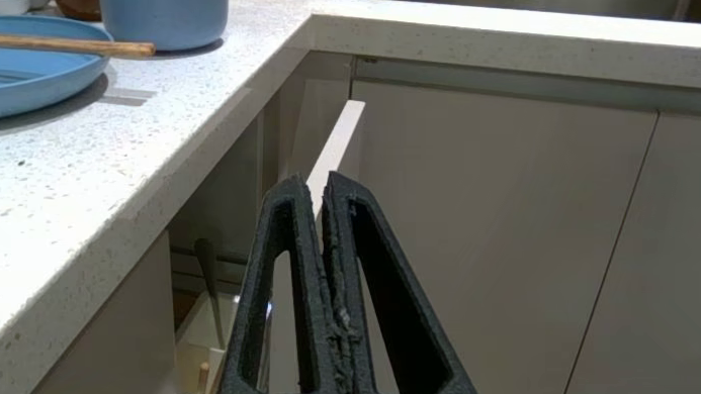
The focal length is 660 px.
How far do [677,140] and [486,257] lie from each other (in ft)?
0.790

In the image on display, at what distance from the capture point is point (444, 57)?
0.721 meters

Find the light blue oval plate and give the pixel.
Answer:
(12, 80)

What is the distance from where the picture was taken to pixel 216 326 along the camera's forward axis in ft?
2.356

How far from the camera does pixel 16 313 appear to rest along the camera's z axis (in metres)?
0.237

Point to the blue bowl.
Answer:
(163, 4)

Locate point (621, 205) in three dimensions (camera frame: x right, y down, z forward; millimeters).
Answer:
(298, 11, 788)

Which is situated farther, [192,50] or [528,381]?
[528,381]

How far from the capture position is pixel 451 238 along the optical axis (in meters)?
0.839

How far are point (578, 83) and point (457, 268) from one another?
265 mm

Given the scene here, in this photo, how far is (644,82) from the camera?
699mm

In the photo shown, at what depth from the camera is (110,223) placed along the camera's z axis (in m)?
0.305

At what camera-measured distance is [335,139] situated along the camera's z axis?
63.0 centimetres

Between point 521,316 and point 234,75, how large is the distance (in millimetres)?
537

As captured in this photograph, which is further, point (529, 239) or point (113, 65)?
point (529, 239)

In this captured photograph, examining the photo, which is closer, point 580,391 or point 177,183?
point 177,183

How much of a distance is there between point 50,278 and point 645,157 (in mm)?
667

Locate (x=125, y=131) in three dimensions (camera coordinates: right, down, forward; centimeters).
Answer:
(-14.3, -4.2, 40.3)

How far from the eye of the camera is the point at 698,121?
73.1 centimetres
